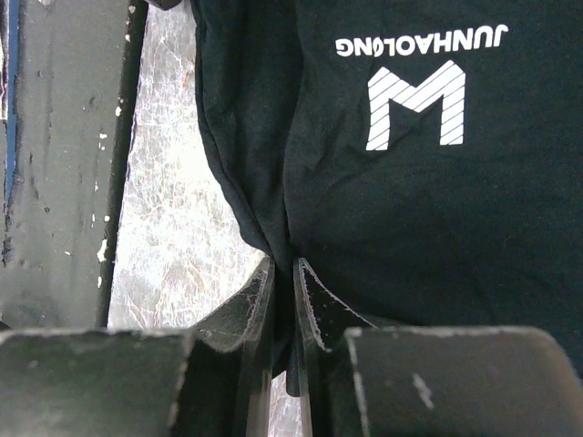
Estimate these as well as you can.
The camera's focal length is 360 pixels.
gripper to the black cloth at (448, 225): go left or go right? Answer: right
